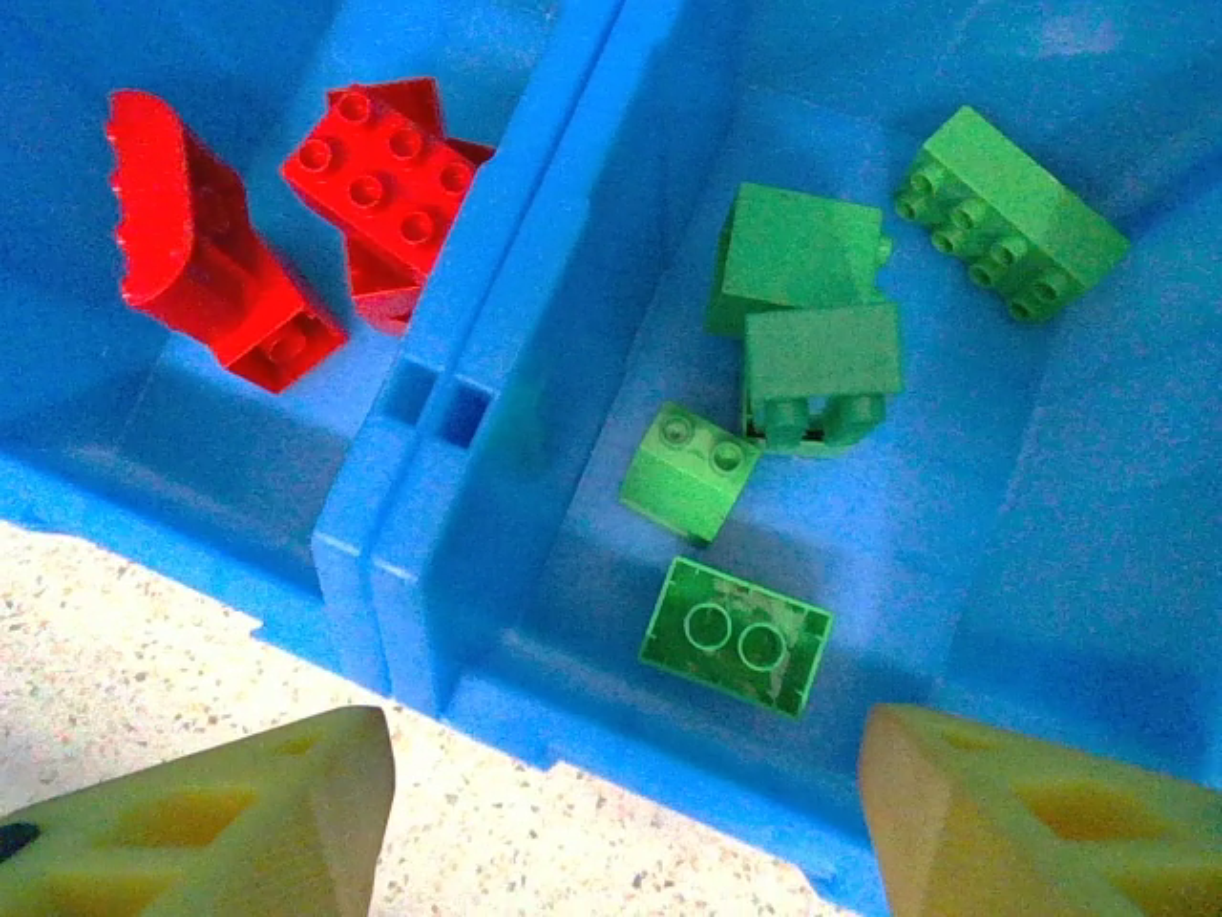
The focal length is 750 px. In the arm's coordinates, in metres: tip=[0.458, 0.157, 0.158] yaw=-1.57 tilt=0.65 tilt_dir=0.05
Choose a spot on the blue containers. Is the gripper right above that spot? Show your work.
Blue containers: pixel (459, 440)
Where the gripper would land: (641, 664)
Error right in the picture ~ -0.031 m
Error up in the picture ~ 0.047 m
Picture right, in the arm's axes = (cos(yaw), sin(yaw)) = (cos(-1.57), sin(-1.57)) = (0.001, -1.000)
Picture up, in the arm's axes = (-sin(yaw), cos(yaw)) = (1.000, 0.001)
Move = error right * picture right + error up * picture up = -0.031 * (0.001, -1.000) + 0.047 * (1.000, 0.001) = (0.047, 0.031) m
Target = tip + move = (0.458, 0.157) + (0.047, 0.031) = (0.505, 0.188) m
Distance to move = sqrt(0.047**2 + 0.031**2) = 0.056 m
Lined up (within 0.02 m)? 0.056 >= 0.02, so no
